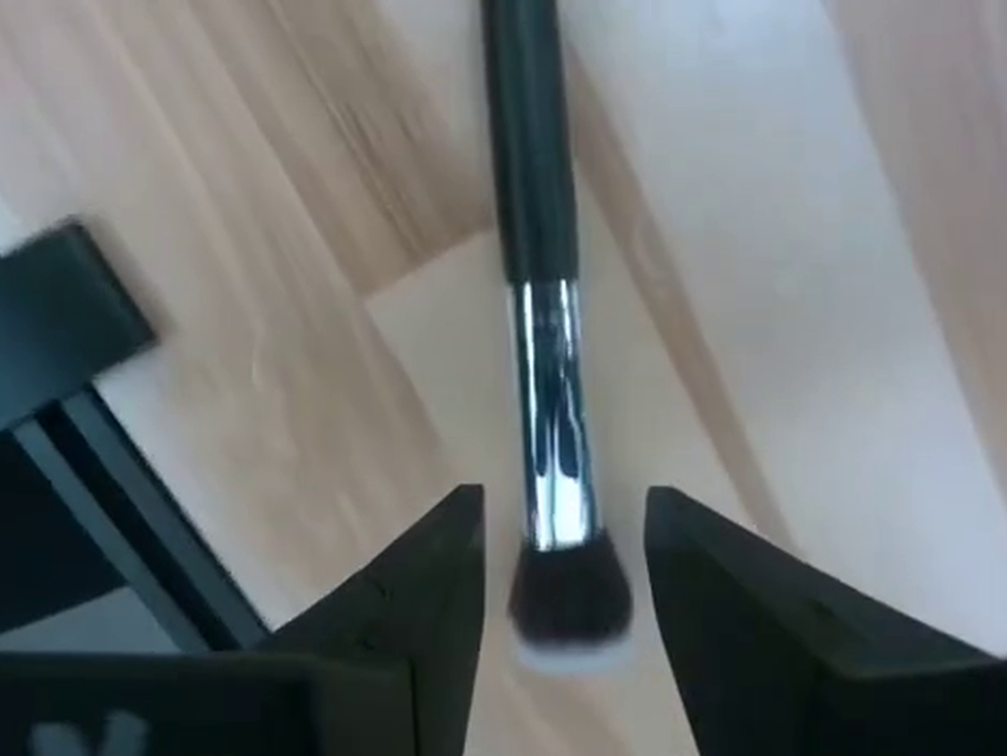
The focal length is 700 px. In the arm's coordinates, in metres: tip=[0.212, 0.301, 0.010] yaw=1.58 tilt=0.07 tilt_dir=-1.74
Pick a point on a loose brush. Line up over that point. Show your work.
Loose brush: at (540, 322)
Where the gripper would land: (565, 488)
Offset right in the picture ≈ -0.005 m
Offset up in the picture ≈ 0.027 m
Picture right, in the arm's axes = (cos(yaw), sin(yaw)) = (cos(1.58), sin(1.58)) = (-0.009, 1.000)
Picture up, in the arm's axes = (-sin(yaw), cos(yaw)) = (-1.000, -0.009)
Move = offset right × picture right + offset up × picture up = -0.005 × (-0.009, 1.000) + 0.027 × (-1.000, -0.009) = (-0.027, -0.005) m
Goal = tip + move = (0.212, 0.301) + (-0.027, -0.005) = (0.185, 0.296) m
Length of the move = √((-0.027)² + (-0.005)²) = 0.027 m
Lined up to begin with (within 0.02 m)? 0.027 ≥ 0.02, so no
